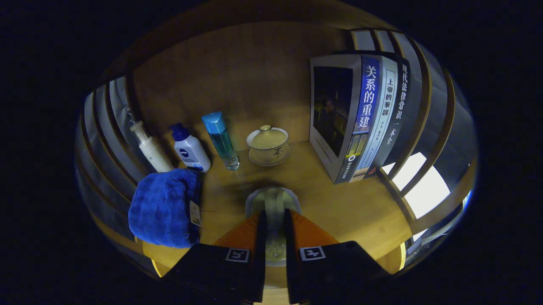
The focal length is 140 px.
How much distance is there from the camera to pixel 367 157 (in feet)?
0.63

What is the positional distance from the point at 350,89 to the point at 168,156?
0.47 meters

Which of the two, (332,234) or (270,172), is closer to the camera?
(332,234)

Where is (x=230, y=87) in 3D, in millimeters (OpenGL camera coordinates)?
(-91, 166, -236)

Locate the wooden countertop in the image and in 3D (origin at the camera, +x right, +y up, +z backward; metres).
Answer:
(339, 203), at (0.109, -0.089, -0.209)

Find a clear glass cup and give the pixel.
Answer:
(273, 207)

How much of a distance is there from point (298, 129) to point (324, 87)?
6.01 inches

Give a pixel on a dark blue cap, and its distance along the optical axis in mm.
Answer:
(180, 133), 220 mm

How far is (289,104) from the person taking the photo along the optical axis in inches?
11.21

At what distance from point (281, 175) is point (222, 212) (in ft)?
0.47

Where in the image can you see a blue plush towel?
(163, 207)

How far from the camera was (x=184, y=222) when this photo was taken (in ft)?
0.48

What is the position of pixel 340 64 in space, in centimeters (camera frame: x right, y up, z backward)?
(8.6, 14.2, -12.6)

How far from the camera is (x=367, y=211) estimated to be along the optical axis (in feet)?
0.60

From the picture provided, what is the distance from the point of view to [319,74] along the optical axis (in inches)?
7.74

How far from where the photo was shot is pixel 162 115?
0.776ft

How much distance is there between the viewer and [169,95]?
20.8cm

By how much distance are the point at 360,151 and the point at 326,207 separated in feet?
0.38

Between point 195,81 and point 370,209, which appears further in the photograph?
point 195,81

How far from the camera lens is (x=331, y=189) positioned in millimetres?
235

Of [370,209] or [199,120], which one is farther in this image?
[199,120]

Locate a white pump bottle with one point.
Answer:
(150, 148)
